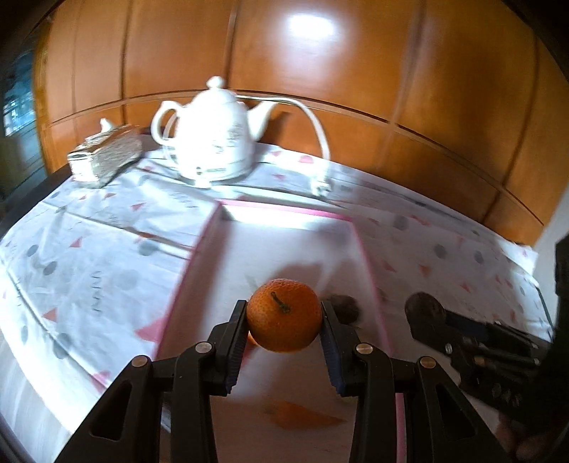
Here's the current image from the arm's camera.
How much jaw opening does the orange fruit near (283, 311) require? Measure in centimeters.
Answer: 3.6 cm or so.
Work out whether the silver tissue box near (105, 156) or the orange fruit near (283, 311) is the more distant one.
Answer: That's the silver tissue box.
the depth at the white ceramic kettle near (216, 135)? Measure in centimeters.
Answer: Around 31.5 cm.
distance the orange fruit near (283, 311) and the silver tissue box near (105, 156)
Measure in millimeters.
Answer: About 502 mm.
